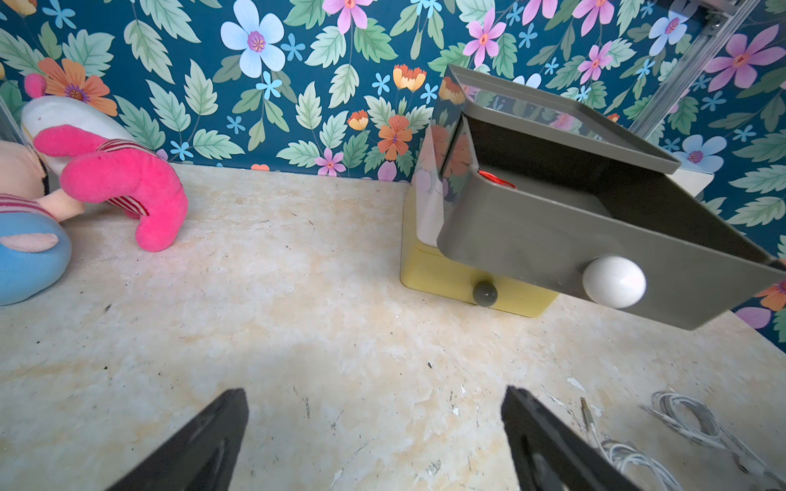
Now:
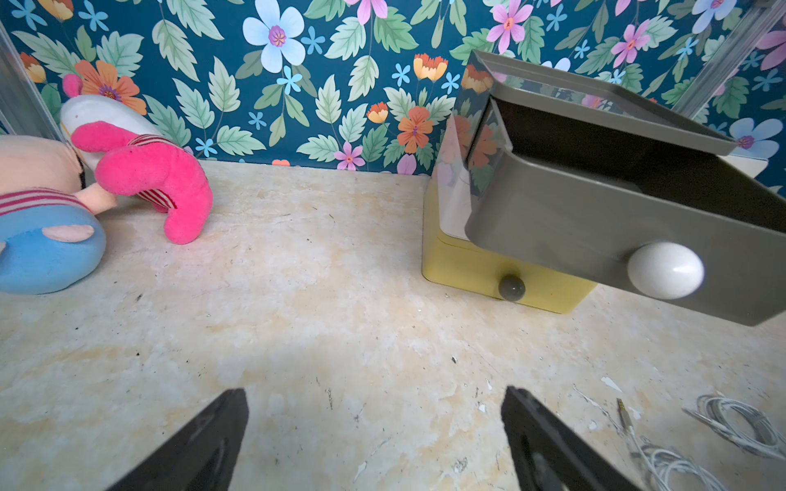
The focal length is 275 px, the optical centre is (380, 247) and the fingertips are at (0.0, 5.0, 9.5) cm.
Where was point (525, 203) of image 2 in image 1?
[490, 219]
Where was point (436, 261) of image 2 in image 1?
[413, 268]
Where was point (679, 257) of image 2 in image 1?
[625, 270]
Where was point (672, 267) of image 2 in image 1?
[619, 279]
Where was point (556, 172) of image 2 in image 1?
[517, 192]
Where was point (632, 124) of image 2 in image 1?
[591, 144]
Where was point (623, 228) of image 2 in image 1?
[578, 242]
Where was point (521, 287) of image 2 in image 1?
[493, 292]
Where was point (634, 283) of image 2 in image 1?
[588, 294]
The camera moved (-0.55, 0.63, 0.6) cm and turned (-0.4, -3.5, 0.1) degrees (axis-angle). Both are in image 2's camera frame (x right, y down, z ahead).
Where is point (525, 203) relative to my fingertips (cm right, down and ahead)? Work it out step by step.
Same point in image 1: (490, 219)
Lens distortion: small
With the camera's turn undone = (490, 219) rotated by (0.4, 3.5, -0.1) degrees = (510, 216)
Disparity in x = 510 - 525 = -15 px
Pixels from centre = 510 - 380 = 130 px
Depth = (focal length * move right - pixels from centre * move ahead) / disparity = (275 * (-0.55) - 130 * 0.6) / (-15) = (-151.25 - 78) / (-15) = -229.25 / (-15) = 15.3 cm
Right of the camera: about 8.1 cm
Down from the camera: about -2.3 cm
Offset = (right, down, depth) - fingertips = (8.1, -2.3, 15.3) - (0.0, 5.0, 9.5) = (8.1, -7.3, 5.8) cm
Between the fingers? no
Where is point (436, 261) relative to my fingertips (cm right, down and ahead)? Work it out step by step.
Same point in image 1: (413, 268)
Lens distortion: small
With the camera's turn undone = (413, 268) rotated by (0.4, 3.5, -0.1) degrees = (430, 266)
Disparity in x = 430 - 436 = -6 px, too small to triangulate
Depth by eye: about 33.5 cm
Right of the camera = (x - centre x) * depth / focal length = (436 - 380) * 33.5 / 275 = 6.8 cm
Down from the camera = (y - centre y) * depth / focal length = (261 - 247) * 33.5 / 275 = 1.7 cm
Offset = (right, down, depth) - fingertips = (6.8, 1.7, 33.5) - (0.0, 5.0, 9.5) = (6.8, -3.3, 24.0) cm
Between the fingers? no
